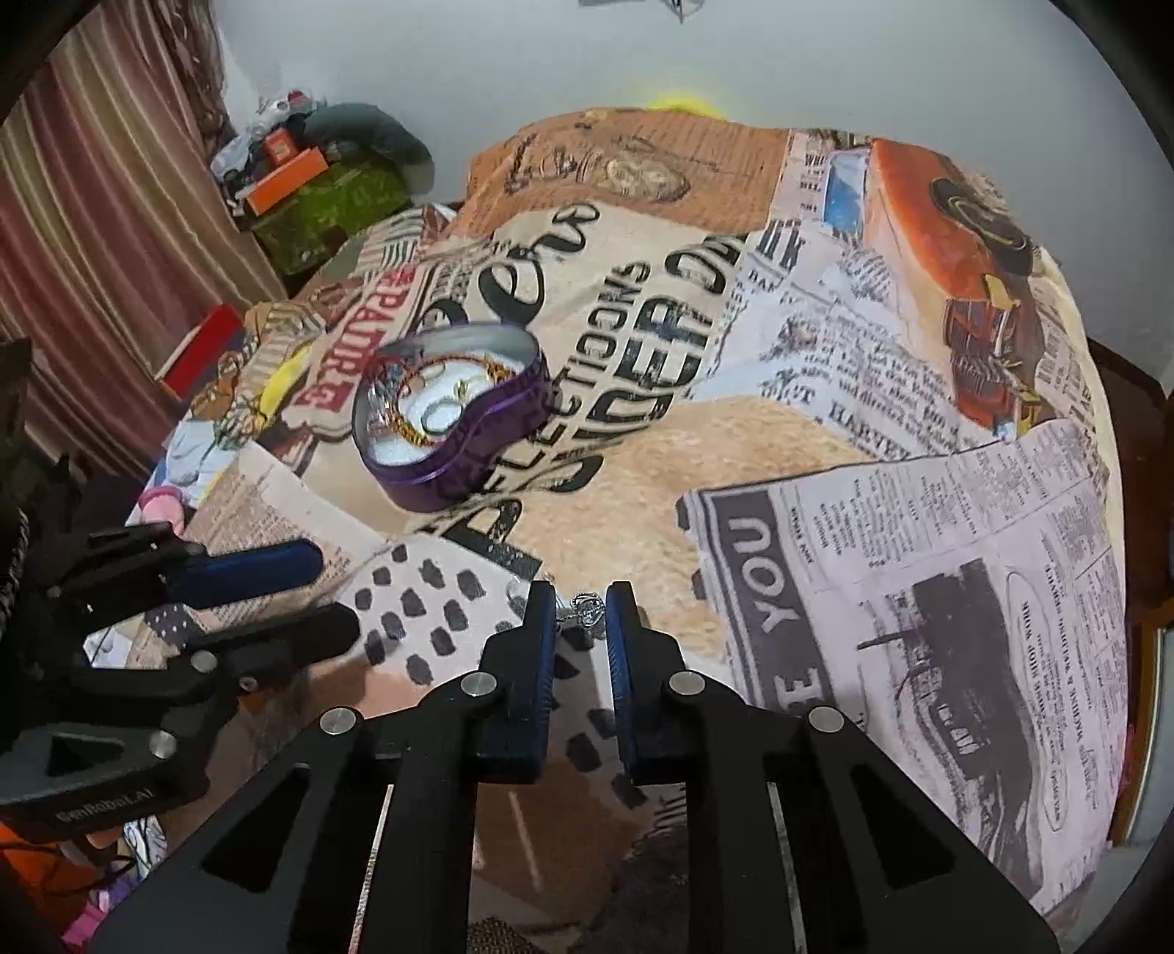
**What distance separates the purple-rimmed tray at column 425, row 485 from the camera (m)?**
roughly 0.189 m

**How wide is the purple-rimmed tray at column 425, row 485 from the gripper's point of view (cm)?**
roughly 9.7 cm

